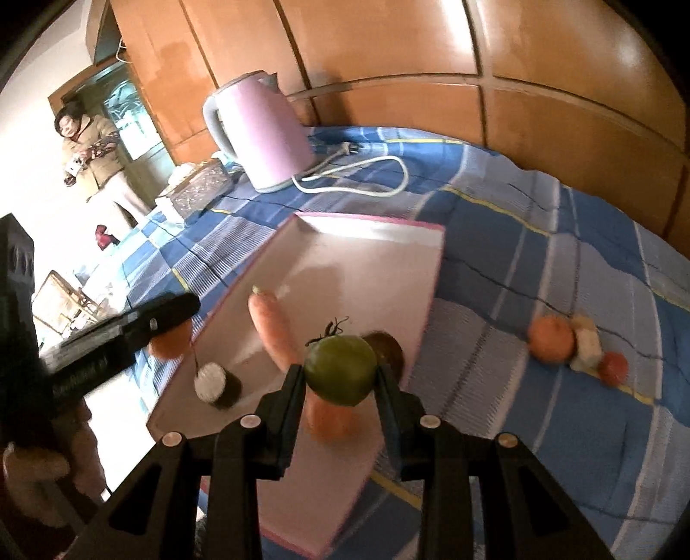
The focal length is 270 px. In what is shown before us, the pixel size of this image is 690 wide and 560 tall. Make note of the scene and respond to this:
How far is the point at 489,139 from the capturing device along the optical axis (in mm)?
338

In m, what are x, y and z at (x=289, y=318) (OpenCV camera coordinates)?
(-0.049, 0.018, 0.252)

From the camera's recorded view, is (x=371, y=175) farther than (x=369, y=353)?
Yes

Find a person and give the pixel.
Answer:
[95, 151]

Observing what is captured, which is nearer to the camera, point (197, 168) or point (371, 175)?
point (371, 175)

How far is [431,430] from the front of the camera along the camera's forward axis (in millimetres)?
72

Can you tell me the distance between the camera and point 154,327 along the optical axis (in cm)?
12.3

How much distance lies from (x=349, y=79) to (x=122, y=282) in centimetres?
66.7

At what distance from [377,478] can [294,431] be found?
4.17 inches

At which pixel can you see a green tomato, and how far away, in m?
(341, 371), 0.107 m

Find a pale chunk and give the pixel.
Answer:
(587, 343)

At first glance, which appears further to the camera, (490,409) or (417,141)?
(417,141)

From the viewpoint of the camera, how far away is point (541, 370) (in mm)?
161

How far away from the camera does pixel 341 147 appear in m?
0.496

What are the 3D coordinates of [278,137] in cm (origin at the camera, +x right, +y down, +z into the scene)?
(-11.0, -29.4, 40.2)

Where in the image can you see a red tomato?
[615,368]

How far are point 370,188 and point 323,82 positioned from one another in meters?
0.315

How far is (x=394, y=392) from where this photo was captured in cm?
9.4

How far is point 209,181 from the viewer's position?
1.716ft

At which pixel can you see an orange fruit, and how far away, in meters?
(552,338), 0.149 meters

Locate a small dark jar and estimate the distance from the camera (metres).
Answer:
(216, 384), 0.191 metres

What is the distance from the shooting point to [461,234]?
0.884ft

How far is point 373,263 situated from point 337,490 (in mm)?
212
